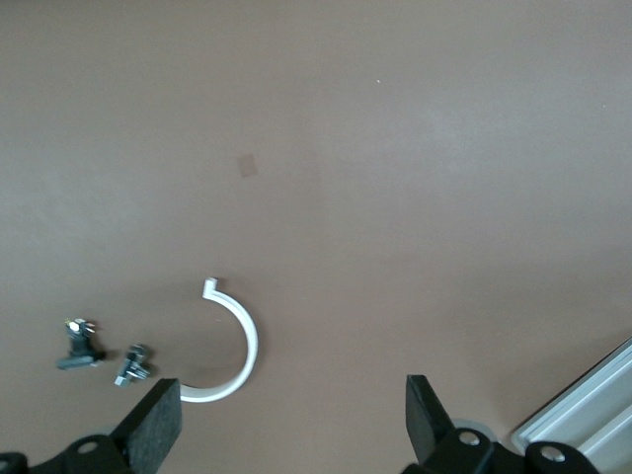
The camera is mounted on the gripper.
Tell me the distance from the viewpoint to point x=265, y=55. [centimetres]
Looks like 52.4 cm.
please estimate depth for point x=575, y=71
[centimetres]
The depth is 53.4 cm.
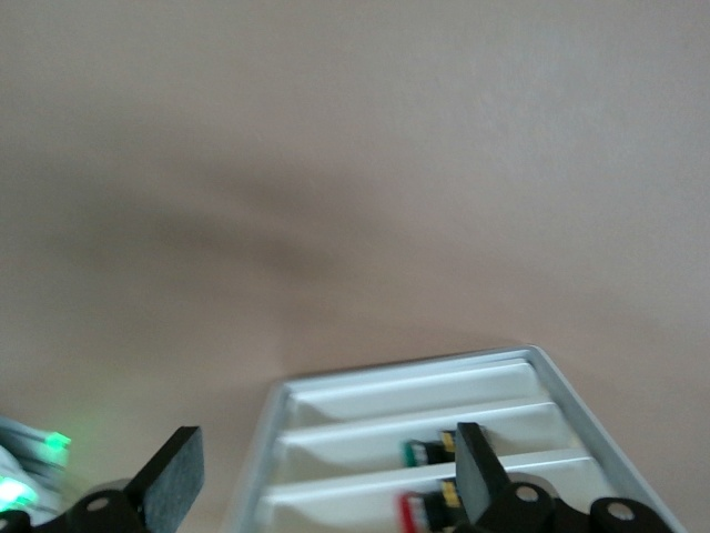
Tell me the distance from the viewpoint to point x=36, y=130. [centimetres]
Looks like 40.1 cm.
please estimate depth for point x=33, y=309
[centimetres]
The depth is 46.8 cm.
